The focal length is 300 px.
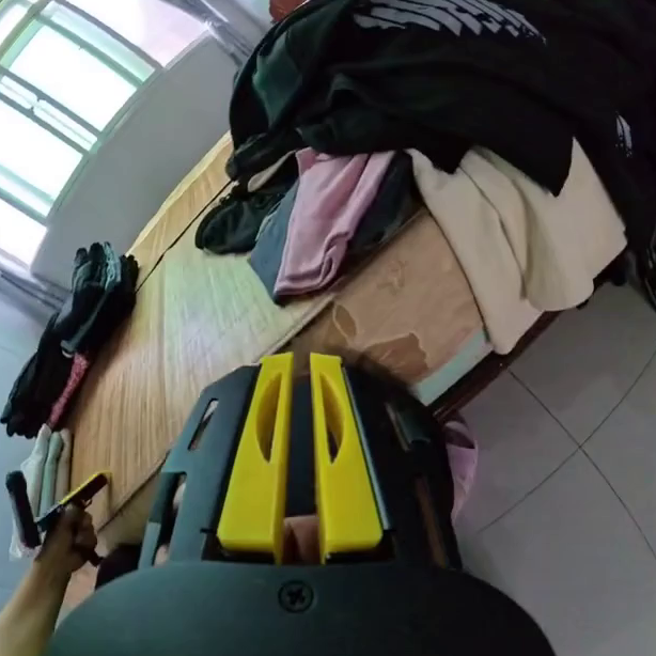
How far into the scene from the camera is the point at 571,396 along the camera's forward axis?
25.10 inches

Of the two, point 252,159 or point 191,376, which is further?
point 252,159

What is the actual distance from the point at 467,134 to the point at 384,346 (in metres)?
0.261

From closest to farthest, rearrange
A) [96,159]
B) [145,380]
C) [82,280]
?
[145,380] → [82,280] → [96,159]

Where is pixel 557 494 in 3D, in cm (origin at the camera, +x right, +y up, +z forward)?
(57.4, -37.5, 53.8)

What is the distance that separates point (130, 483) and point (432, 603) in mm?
595

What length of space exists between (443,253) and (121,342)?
3.111 feet

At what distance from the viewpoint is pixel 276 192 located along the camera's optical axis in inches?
23.83

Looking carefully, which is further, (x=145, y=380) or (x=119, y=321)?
(x=119, y=321)

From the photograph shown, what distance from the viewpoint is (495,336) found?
381 mm

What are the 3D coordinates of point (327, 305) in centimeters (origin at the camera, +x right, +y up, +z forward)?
(-0.1, 2.8, 35.7)

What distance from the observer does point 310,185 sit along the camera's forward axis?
16.16 inches

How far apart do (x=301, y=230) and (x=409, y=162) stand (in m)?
0.160

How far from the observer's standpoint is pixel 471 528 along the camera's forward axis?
60.4 cm

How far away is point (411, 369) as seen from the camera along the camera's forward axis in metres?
0.394

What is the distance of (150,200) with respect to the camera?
2.194 meters

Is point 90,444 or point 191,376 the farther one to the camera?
point 90,444

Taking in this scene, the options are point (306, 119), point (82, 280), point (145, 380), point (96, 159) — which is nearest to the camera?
point (306, 119)

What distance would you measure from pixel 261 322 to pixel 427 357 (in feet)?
0.766

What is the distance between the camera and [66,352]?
2.962 feet

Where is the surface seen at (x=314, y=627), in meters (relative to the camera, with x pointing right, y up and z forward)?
(-0.001, -0.049, 0.034)

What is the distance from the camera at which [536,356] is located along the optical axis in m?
0.742

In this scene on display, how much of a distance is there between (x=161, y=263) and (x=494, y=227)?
0.996m
